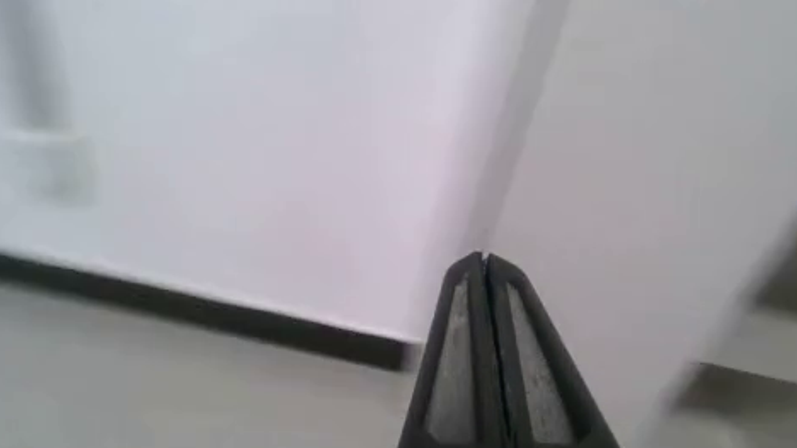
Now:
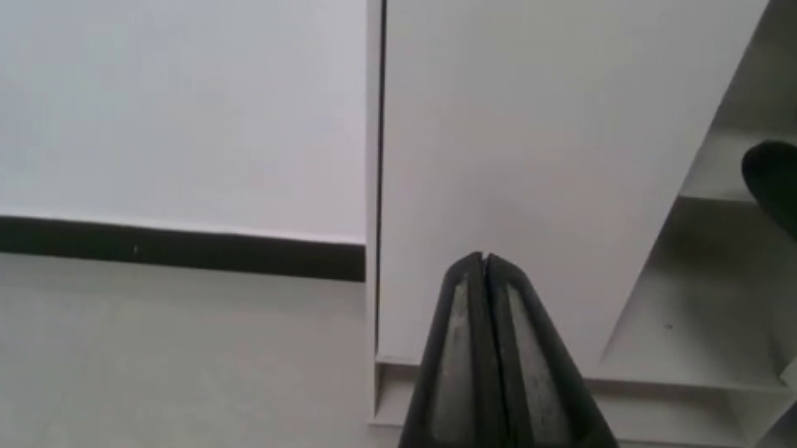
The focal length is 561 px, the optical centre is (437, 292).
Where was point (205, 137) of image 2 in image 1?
[282, 225]
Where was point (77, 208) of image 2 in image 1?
[152, 270]
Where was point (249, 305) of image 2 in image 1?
[298, 375]
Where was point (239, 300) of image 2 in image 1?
[289, 369]
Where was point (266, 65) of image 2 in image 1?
[349, 173]
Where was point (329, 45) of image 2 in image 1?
[410, 163]
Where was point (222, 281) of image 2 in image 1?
[274, 349]
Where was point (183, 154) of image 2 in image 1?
[258, 236]
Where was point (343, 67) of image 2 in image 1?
[419, 182]
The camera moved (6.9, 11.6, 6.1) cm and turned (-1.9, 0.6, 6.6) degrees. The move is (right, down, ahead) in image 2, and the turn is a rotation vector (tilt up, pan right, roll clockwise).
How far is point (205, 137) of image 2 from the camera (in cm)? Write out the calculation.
Match in image 1: (282, 225)
Lens distortion: small
With the camera's turn undone = (282, 225) rotated by (1.9, -0.6, -6.6) degrees = (267, 225)
Disparity in y = 225 − 137 = 88 px
Pixels from centre = 225 − 292 = -67 px
Depth = (focal length × move down − pixels from centre × move ahead) / disparity = (561 × 11.6 − (-67) × 6.1) / 88 = (6507.6 − (-408.7)) / 88 = 6916.3 / 88 = 78.6 cm
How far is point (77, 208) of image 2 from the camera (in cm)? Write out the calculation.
Match in image 1: (152, 270)
Lens distortion: small
With the camera's turn undone = (152, 270) rotated by (1.9, -0.6, -6.6) degrees = (143, 285)
Disparity in y = 285 − 208 = 77 px
Pixels from centre = 285 − 292 = -7 px
Depth = (focal length × move down − pixels from centre × move ahead) / disparity = (561 × 11.6 − (-7) × 6.1) / 77 = (6507.6 − (-42.7)) / 77 = 6550.3 / 77 = 85.1 cm
